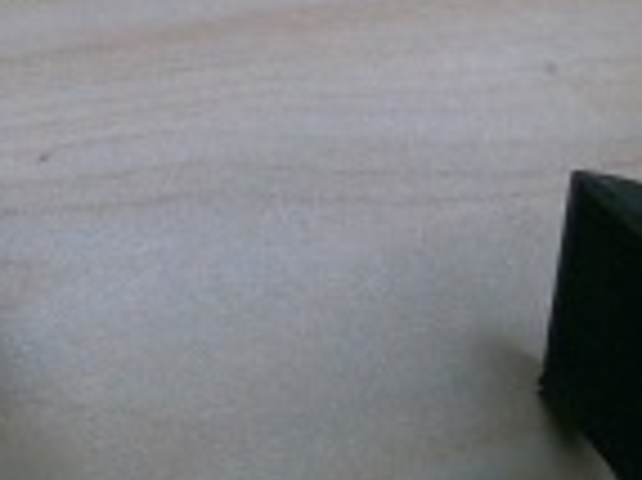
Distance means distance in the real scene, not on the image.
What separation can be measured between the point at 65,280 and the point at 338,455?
3.5 cm

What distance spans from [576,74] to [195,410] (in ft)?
0.219

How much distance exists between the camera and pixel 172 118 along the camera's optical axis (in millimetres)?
119

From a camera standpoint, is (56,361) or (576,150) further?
(576,150)

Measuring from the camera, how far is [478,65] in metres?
0.130

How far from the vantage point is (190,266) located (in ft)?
0.364

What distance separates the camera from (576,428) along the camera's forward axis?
0.352 ft

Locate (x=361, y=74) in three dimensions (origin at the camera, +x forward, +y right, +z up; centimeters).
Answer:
(12.7, 0.5, 2.1)

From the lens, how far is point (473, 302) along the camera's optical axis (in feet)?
0.375

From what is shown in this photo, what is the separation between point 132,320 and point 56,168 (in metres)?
0.022

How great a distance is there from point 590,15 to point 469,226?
0.038m

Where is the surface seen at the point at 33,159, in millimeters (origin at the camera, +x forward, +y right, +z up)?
(114, -35, 10)

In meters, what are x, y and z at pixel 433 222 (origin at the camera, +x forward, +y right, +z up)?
(0.118, 0.013, 0.002)

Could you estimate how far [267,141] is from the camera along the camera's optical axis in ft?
0.394

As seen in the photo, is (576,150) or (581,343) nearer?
(581,343)

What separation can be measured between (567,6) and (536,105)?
0.059ft

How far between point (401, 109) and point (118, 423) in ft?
0.174

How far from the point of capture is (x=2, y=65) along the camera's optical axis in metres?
0.120

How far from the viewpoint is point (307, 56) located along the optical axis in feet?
0.416

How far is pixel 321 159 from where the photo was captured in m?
0.120
